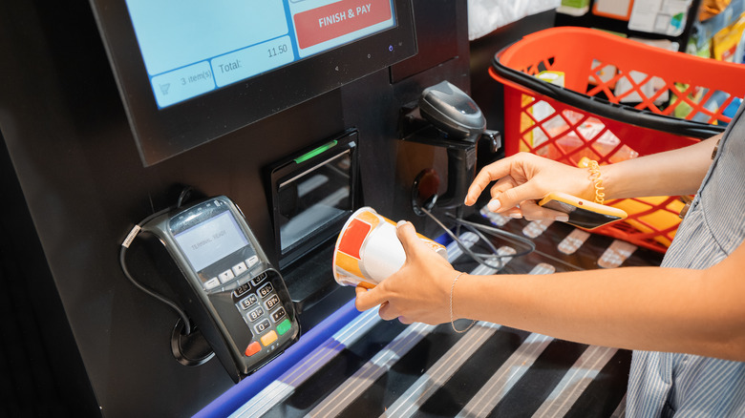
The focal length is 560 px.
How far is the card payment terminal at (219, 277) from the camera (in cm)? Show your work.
Opposite edges: (171, 209), (272, 359)
Real size ≈ 20.2 cm
Apparent size = √((272 - 171)² + (359 - 209)²) = 181 px
Distance = focal length × real size / apparent size = 560 × 20.2 / 181 = 62.5 cm
